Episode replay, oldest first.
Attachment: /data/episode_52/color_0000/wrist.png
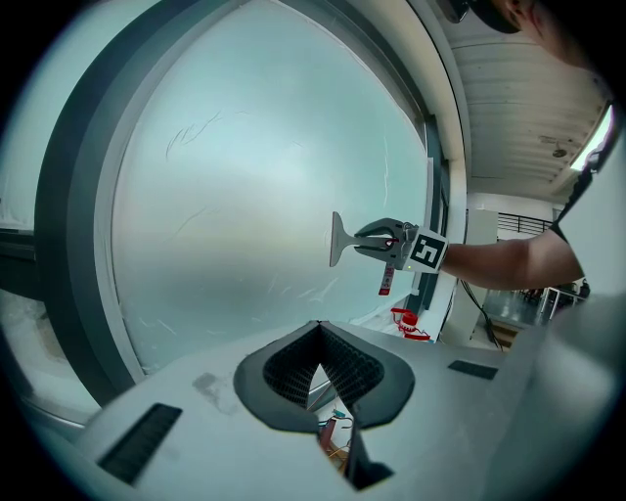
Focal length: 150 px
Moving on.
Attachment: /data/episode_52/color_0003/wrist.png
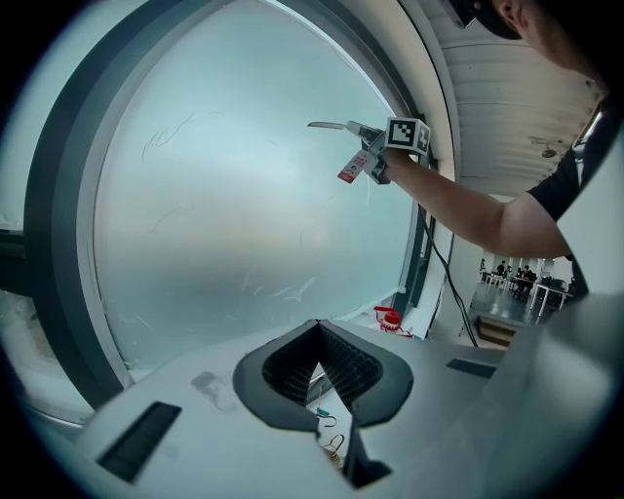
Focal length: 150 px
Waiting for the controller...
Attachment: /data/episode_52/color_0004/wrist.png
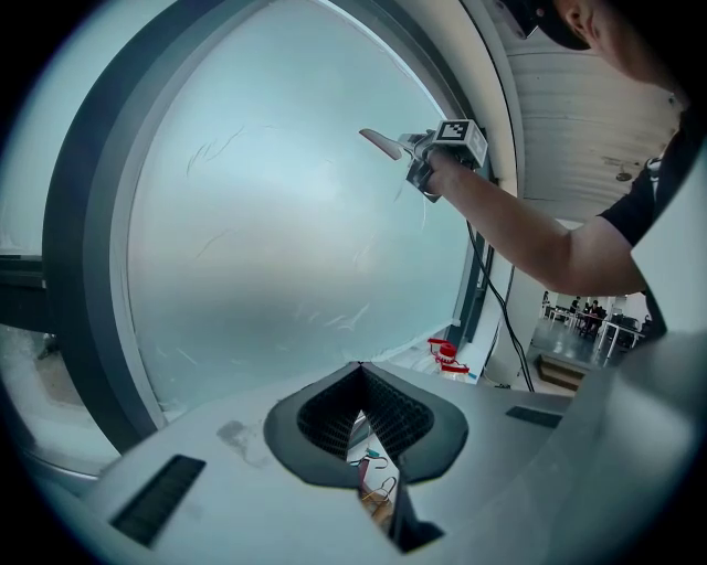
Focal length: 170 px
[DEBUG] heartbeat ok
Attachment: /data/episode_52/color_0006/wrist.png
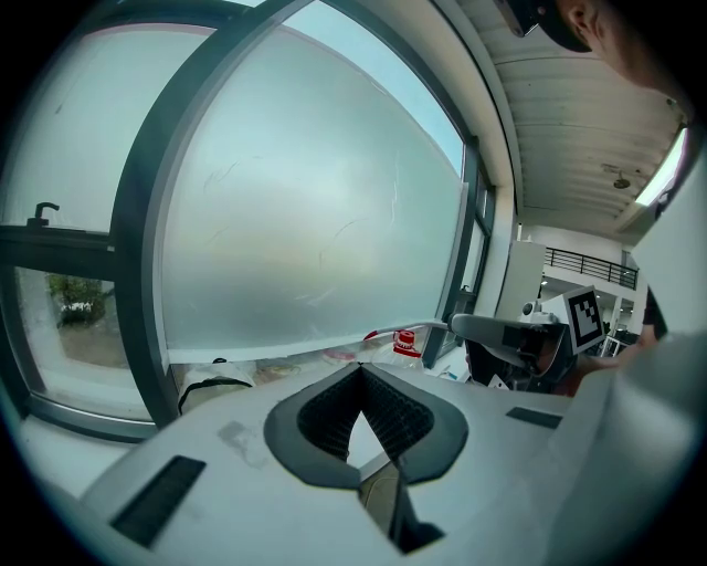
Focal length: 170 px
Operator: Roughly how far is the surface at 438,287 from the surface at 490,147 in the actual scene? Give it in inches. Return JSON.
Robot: {"value_in": 61.6}
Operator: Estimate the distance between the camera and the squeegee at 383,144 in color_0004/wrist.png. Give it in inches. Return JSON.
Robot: {"value_in": 15.1}
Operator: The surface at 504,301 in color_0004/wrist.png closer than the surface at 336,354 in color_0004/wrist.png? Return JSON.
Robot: {"value": false}
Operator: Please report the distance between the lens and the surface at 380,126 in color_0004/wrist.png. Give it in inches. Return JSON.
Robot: {"value_in": 15.5}
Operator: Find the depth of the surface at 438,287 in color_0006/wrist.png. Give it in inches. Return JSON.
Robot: {"value_in": 48.6}
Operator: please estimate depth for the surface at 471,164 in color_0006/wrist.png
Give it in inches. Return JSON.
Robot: {"value_in": 44.9}
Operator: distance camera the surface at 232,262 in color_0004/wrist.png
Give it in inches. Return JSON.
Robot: {"value_in": 10.0}
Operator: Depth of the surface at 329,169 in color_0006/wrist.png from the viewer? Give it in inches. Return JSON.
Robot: {"value_in": 20.1}
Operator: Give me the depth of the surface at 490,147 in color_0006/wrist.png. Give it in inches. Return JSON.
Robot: {"value_in": 44.6}
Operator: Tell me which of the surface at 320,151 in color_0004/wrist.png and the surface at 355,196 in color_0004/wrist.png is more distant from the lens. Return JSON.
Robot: {"value": "surface at 355,196 in color_0004/wrist.png"}
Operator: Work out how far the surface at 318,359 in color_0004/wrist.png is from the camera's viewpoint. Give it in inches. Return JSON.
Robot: {"value_in": 16.8}
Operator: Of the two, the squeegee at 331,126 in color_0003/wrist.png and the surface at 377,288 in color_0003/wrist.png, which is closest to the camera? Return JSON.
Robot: {"value": "squeegee at 331,126 in color_0003/wrist.png"}
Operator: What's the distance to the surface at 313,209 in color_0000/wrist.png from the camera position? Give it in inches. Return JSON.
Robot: {"value_in": 14.8}
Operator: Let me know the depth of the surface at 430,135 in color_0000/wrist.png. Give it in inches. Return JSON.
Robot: {"value_in": 39.5}
